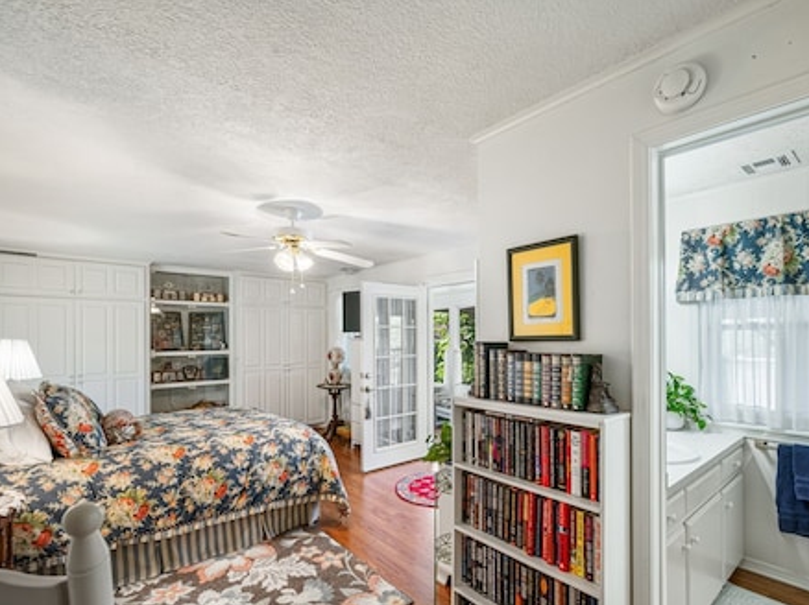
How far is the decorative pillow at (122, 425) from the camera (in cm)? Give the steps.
Endpoints: (102, 426), (142, 426)
Physical size ≈ 27.5 cm
Size in the image = 142 - 102 = 40 px
Focal length ≈ 440 px
Distance from the camera = focal length * physical size / size in the image = 440 * 27.5 / 40 = 302.5 cm
